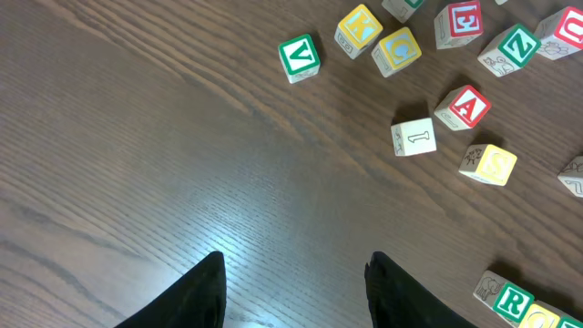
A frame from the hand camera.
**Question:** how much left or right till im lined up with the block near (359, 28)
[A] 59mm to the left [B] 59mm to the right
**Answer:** [B] 59mm to the right

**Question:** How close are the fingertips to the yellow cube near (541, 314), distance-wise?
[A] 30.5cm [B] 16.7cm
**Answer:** [A] 30.5cm

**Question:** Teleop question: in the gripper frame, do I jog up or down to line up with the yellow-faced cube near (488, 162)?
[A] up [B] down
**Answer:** [B] down

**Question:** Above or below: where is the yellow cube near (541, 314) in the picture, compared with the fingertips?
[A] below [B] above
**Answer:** [A] below

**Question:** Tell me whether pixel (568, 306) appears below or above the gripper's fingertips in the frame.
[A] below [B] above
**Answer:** [A] below

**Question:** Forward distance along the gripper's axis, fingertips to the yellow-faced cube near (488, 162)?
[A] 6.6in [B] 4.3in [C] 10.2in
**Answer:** [A] 6.6in

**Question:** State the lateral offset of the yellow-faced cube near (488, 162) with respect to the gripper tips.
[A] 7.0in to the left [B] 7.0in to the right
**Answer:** [B] 7.0in to the right

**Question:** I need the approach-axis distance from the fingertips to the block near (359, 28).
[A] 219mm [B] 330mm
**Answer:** [A] 219mm

